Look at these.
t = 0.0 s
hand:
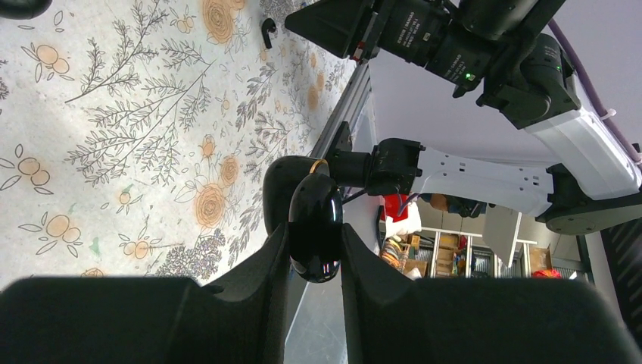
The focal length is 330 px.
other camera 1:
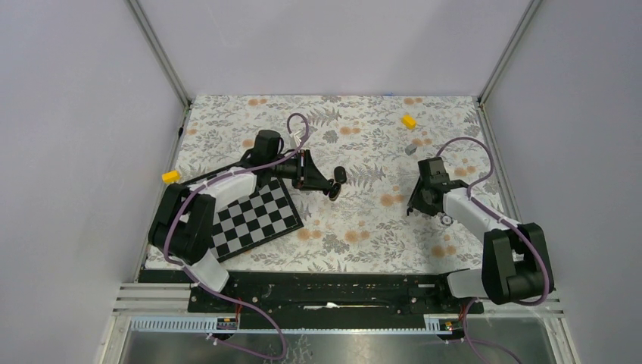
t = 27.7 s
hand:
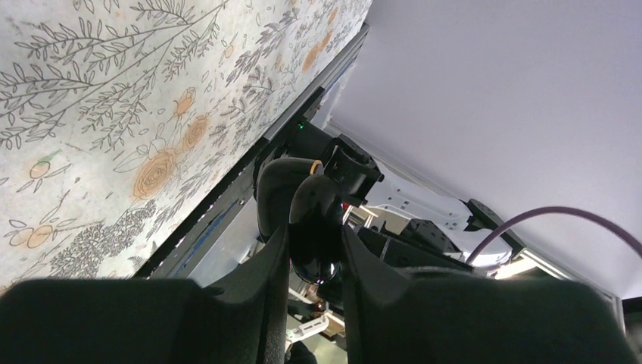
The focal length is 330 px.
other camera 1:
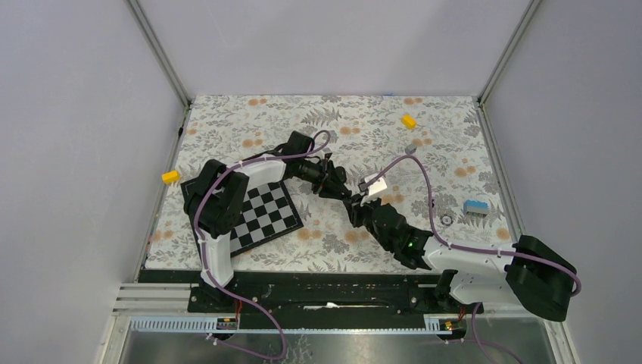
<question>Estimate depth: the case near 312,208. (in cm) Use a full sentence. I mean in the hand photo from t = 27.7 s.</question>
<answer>Looking through the camera, the case near 312,208 is about 13.2 cm away.</answer>
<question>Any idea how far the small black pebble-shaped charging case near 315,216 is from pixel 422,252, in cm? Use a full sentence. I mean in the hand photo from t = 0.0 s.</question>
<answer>The straight-line distance between the small black pebble-shaped charging case near 315,216 and pixel 422,252 is 422.4 cm.</answer>
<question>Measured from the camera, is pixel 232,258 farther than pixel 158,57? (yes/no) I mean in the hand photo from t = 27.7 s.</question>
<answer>Yes</answer>
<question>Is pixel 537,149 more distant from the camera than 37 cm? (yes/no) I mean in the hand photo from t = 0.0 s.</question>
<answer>Yes</answer>
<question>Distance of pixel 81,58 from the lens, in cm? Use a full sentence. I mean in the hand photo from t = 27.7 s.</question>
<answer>The distance from the camera to pixel 81,58 is 12.4 cm.</answer>
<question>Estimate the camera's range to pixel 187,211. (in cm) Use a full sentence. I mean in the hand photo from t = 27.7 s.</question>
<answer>Looking through the camera, pixel 187,211 is about 31.5 cm away.</answer>
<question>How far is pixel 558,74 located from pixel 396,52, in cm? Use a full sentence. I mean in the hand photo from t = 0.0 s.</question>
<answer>distance from pixel 558,74 to pixel 396,52 is roughly 15.7 cm</answer>
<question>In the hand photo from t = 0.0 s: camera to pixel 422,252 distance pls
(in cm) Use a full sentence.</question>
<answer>From the lens, pixel 422,252 is about 407.5 cm away.</answer>
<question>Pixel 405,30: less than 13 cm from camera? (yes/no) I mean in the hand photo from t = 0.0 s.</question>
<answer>No</answer>
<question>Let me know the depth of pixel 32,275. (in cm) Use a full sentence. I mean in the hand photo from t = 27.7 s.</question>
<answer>The depth of pixel 32,275 is 16.7 cm.</answer>
